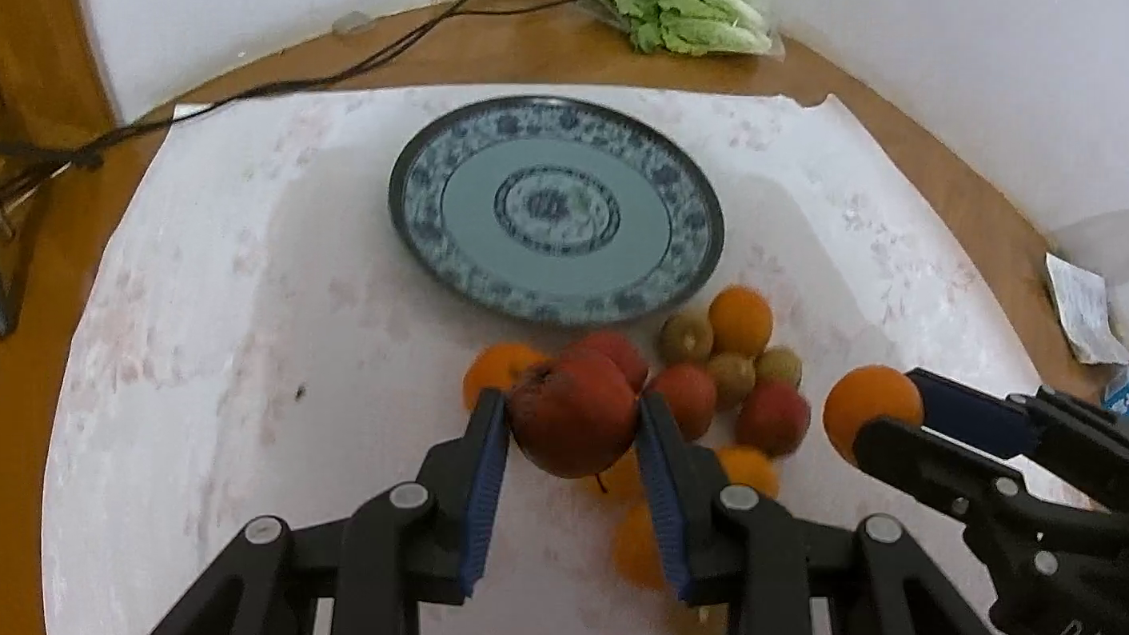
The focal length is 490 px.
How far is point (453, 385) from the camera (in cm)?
19.3
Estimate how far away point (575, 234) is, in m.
0.251
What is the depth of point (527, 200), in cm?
26.1
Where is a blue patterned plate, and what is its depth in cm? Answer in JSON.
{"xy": [554, 209], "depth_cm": 26.0}
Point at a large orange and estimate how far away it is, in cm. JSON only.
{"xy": [500, 365], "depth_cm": 17.2}
